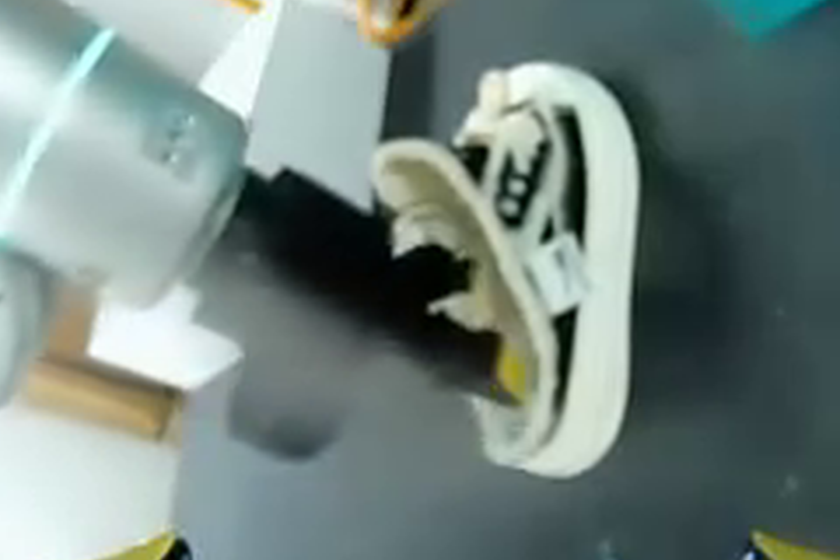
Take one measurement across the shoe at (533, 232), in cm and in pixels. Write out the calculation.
Physical size ≈ 20.3 cm
Edge pixels: (476, 103), (618, 426)
Size in the image = sqrt((618 - 476)^2 + (426 - 103)^2) = 353 px
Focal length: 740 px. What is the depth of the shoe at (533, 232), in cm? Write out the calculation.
Distance from the camera = focal length * physical size / size in the image = 740 * 20.3 / 353 = 42.6 cm
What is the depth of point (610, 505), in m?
0.364
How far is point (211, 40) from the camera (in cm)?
210.9
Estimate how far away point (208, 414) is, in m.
0.812
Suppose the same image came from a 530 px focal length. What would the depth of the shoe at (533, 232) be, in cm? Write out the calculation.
Distance from the camera = focal length * physical size / size in the image = 530 * 20.3 / 353 = 30.5 cm
